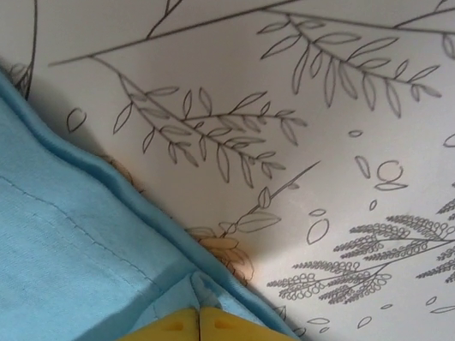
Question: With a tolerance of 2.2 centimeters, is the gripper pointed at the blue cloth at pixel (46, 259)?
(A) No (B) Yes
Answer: (A)

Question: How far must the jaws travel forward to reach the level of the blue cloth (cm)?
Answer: 1.5 centimeters.

